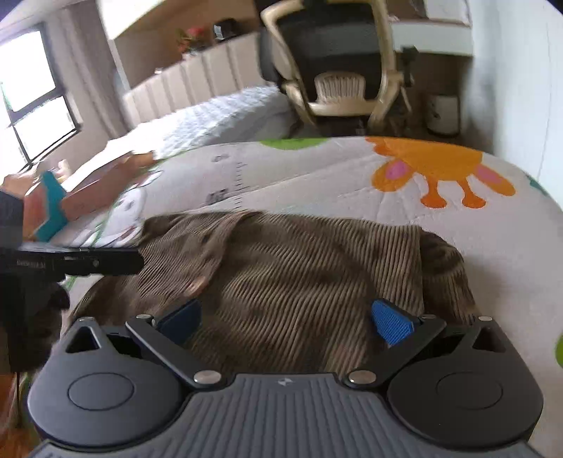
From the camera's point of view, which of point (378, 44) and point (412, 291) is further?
point (378, 44)

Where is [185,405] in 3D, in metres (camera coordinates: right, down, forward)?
(-0.022, 0.036, 0.046)

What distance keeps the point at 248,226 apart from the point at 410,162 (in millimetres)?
213

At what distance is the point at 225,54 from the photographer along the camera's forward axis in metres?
1.131

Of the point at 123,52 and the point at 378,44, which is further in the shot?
the point at 123,52

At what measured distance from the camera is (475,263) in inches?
6.86

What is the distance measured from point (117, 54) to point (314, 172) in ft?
7.232

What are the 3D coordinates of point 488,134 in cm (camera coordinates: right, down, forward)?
(89.6, -47.3, 82.7)

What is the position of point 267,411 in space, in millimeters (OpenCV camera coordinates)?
(-4, 35, 46)

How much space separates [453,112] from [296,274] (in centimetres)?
164.4

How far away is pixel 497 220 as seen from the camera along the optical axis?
198mm

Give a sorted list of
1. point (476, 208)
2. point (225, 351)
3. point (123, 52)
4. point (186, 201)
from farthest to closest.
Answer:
1. point (123, 52)
2. point (186, 201)
3. point (476, 208)
4. point (225, 351)

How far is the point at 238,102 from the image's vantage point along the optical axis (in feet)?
2.568

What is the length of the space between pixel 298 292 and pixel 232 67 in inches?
56.69

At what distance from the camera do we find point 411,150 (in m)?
0.296

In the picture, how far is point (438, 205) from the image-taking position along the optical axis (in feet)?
0.748

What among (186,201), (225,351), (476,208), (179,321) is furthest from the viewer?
(186,201)

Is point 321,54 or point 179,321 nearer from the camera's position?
point 179,321

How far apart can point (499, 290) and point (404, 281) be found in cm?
9.8

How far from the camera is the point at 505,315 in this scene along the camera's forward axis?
0.136 meters

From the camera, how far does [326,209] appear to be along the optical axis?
0.824ft

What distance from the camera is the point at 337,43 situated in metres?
0.744

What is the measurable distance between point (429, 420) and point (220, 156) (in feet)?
1.288
